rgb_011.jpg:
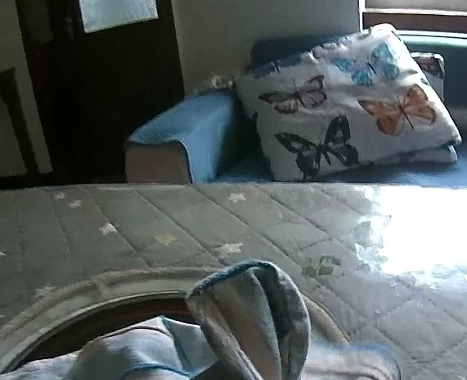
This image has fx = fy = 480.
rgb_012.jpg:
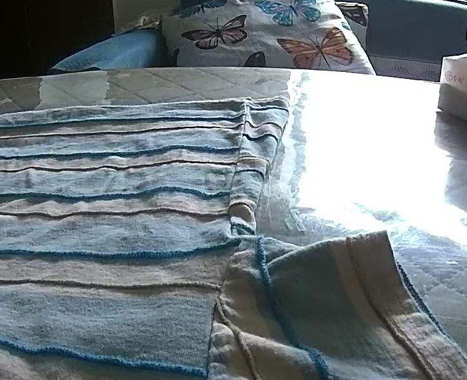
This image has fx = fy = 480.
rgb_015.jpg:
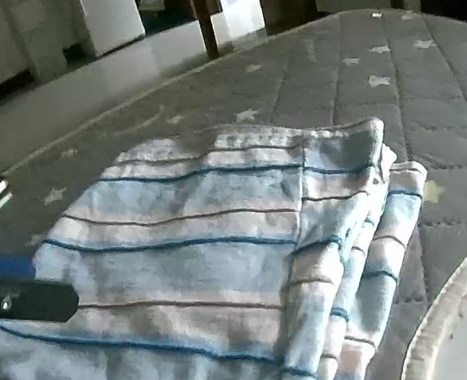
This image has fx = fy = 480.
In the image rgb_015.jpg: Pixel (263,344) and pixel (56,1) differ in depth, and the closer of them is pixel (263,344).
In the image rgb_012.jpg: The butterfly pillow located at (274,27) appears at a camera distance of 5.0 feet.
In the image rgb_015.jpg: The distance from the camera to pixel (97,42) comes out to 13.3 feet.
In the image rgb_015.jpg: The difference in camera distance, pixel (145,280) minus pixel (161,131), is -0.8 feet.
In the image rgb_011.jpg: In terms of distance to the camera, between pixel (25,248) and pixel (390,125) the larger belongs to pixel (390,125).
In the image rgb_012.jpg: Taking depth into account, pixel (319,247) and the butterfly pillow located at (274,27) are 4.8 feet apart.
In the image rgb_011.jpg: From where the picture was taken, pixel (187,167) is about 4.3 feet away.
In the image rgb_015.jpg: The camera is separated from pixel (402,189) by 0.9 feet.
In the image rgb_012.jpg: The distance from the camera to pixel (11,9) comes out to 7.6 feet.
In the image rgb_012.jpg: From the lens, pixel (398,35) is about 5.5 feet away.
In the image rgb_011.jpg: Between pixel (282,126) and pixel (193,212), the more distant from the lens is pixel (282,126).
